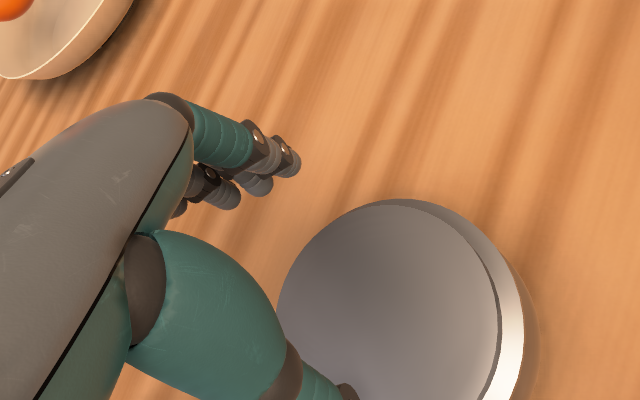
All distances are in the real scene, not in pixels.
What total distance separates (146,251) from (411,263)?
5.07 inches

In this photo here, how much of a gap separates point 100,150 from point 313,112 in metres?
0.264

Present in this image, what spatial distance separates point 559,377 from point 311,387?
148mm

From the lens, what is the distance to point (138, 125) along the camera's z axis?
115 millimetres

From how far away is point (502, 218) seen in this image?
0.857 ft

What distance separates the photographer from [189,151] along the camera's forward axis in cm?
12.5

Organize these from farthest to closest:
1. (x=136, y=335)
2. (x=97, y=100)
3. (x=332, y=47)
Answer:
(x=97, y=100)
(x=332, y=47)
(x=136, y=335)

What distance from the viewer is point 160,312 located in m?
0.094

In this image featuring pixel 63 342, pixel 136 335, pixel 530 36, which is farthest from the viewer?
pixel 530 36

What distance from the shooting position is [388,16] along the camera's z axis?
0.352m

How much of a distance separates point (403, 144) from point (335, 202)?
5.7 cm

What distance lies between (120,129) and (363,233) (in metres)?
0.129

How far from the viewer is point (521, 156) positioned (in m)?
0.267

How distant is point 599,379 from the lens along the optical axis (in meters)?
0.216

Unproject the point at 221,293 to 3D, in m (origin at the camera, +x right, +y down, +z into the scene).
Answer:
(-0.020, 0.019, 0.101)

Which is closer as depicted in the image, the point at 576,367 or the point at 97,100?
the point at 576,367

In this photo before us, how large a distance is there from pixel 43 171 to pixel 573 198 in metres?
0.235

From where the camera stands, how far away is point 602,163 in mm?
245

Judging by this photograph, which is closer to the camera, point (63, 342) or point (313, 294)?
point (63, 342)

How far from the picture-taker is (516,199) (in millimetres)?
261

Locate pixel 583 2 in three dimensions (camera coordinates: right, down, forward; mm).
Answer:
(150, -112, 279)

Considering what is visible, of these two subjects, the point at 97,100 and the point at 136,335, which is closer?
the point at 136,335

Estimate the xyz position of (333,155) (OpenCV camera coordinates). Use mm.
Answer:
(9, -30, 335)
